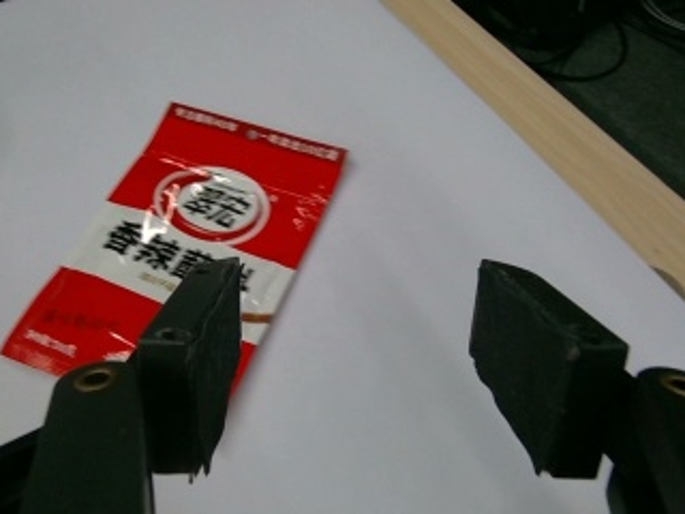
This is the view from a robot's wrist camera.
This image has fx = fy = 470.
Q: how far away is the point at 454,101 from the camera in this shot
A: 395 mm
Q: From the camera's point of view, which is nearer: the point at 105,168 or the point at 478,446?
A: the point at 478,446
Q: In this picture, how far from the camera is the point at 352,380?
A: 290 mm
